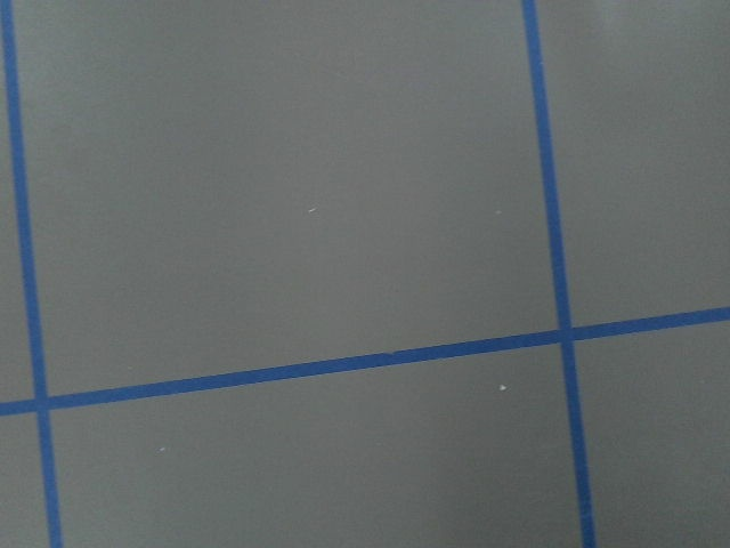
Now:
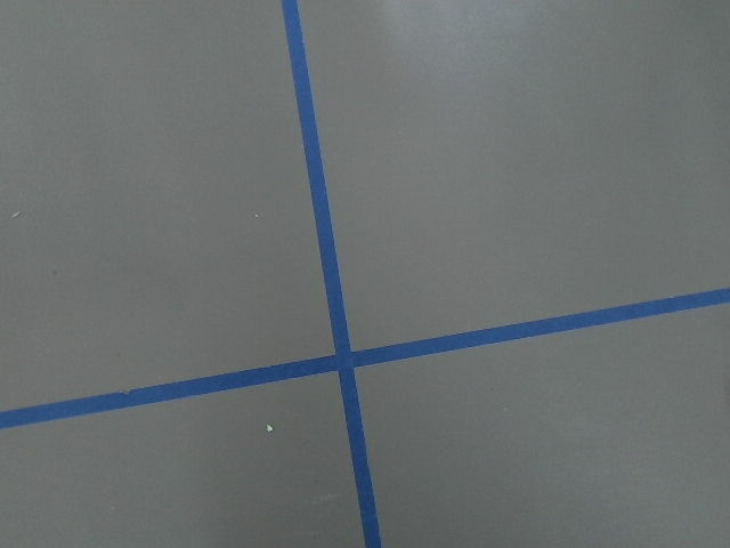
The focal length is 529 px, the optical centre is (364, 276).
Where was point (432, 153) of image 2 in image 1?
[647, 158]
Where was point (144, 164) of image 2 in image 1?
[405, 170]
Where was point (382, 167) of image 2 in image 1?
[602, 171]
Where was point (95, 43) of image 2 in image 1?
[367, 70]
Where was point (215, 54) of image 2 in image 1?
[463, 76]
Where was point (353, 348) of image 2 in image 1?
[573, 325]
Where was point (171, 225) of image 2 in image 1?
[426, 219]
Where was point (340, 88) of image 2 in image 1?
[567, 103]
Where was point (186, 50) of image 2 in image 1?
[439, 74]
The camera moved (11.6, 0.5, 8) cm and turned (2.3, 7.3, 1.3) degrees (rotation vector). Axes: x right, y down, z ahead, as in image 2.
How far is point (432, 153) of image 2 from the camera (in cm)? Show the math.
Match in image 1: (647, 158)
Lens distortion: small
With the camera's turn undone = (647, 158) rotated by (-2.3, -7.3, -1.3) degrees = (561, 181)
Disparity in x = 561 − 432 = 129 px
Pixels from centre = 561 − 364 = 197 px
Depth = (focal length × move right − pixels from centre × move ahead) ÷ disparity = (529 × 11.6 − 197 × 8) ÷ 129 = (6136.4 − 1576) ÷ 129 = 4560.4 ÷ 129 = 35.4 cm
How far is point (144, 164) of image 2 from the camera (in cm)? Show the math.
Match in image 1: (405, 170)
Lens distortion: small
With the camera's turn undone = (405, 170) rotated by (-2.3, -7.3, -1.3) degrees = (335, 192)
Disparity in x = 335 − 144 = 191 px
Pixels from centre = 335 − 364 = -29 px
Depth = (focal length × move right − pixels from centre × move ahead) ÷ disparity = (529 × 11.6 − (-29) × 8) ÷ 191 = (6136.4 − (-232)) ÷ 191 = 6368.4 ÷ 191 = 33.3 cm
